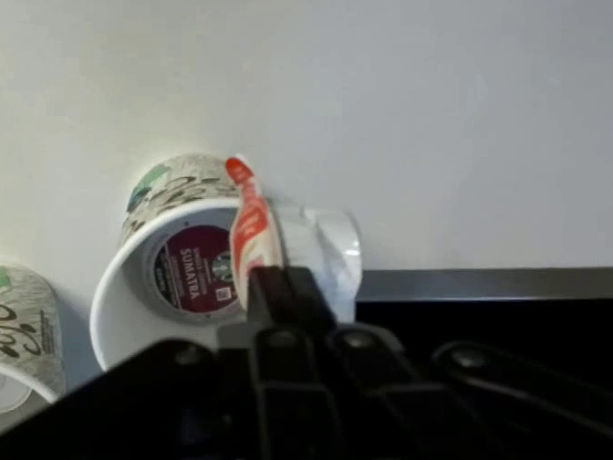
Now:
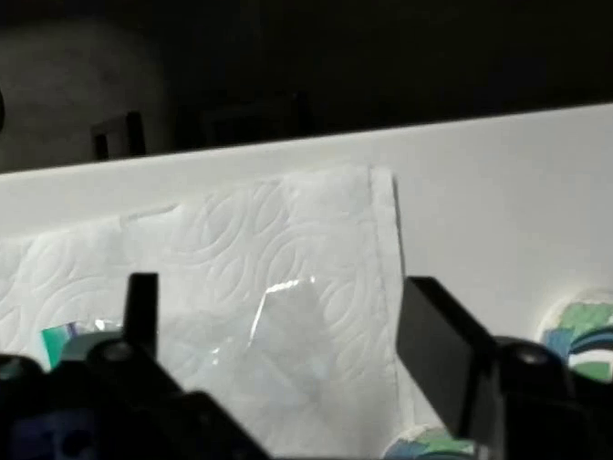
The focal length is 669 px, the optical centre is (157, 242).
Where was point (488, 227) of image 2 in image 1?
[73, 66]
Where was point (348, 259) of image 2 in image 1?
out of view
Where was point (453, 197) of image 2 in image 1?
[30, 25]
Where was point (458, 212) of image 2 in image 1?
[36, 43]
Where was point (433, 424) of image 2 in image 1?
[7, 264]
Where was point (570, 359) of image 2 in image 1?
[124, 219]
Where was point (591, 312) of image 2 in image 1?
[156, 175]
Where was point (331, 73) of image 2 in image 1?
out of view
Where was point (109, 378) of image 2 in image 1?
on the gripper
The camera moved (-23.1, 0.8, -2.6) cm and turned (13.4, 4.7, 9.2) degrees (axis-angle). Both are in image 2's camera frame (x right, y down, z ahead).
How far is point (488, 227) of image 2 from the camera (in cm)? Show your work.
Match in image 1: (73, 66)
Lens distortion: small
Without the rotation = (73, 66) rotated by (-13.4, -4.7, -9.2) degrees = (6, 244)
Shift in x = 6 - 488 = -482 px
Pixels from centre = 6 - 157 = -151 px
Depth = (focal length · move right - pixels from centre · move ahead) / shift = (669 · (-23.1) - (-151) · (-2.6)) / (-482) = (-15453.9 - 392.6) / (-482) = -15846.5 / (-482) = 32.9 cm
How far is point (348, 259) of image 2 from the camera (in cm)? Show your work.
Match in image 1: out of view, so can't triangulate
Depth ≈ 31.4 cm
